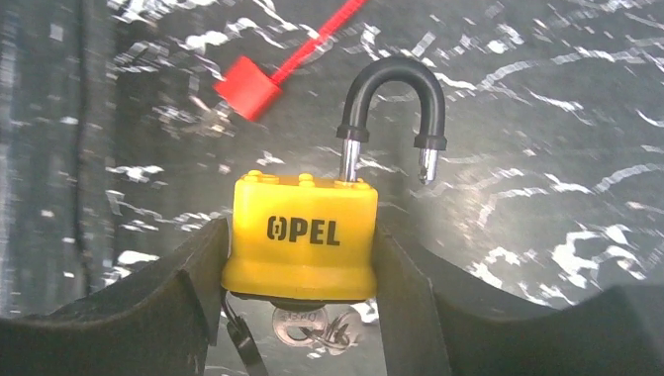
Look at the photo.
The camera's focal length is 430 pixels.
point (476, 139) distance from viewpoint (cm):
27
more distant of point (418, 71) / point (150, 162):
point (150, 162)
farther target (point (171, 371), point (148, 254)):
point (148, 254)
